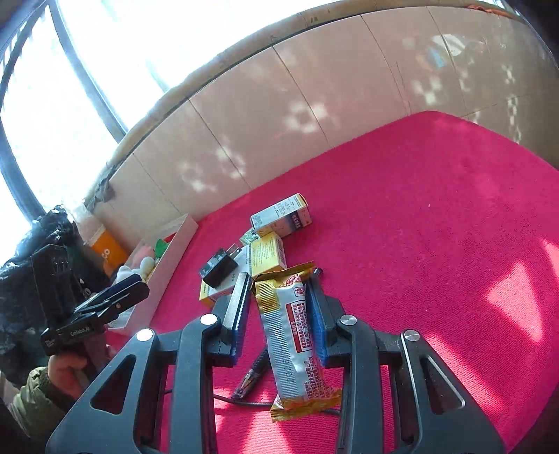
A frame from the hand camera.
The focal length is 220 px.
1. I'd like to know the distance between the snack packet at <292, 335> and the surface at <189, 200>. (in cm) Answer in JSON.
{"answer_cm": 48.0}
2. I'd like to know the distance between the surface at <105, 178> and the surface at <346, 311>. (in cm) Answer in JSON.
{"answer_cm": 65.1}
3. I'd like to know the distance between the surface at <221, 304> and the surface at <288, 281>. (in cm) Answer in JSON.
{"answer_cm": 3.4}
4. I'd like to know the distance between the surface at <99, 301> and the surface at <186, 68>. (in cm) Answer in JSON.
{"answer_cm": 65.9}
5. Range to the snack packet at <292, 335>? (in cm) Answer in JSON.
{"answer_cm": 8.8}
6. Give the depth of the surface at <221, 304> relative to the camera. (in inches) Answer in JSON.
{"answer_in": 3.5}
